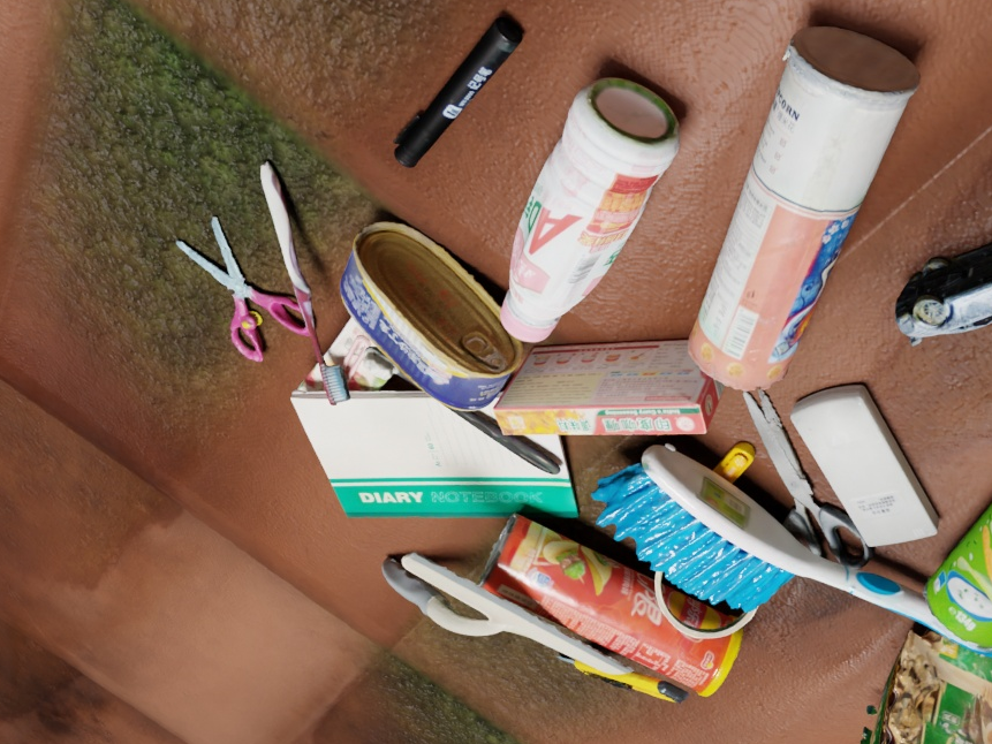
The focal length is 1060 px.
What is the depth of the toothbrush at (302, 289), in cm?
78.9
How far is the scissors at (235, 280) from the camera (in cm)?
85.4
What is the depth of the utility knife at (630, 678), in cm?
94.9
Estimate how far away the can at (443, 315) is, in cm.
75.2
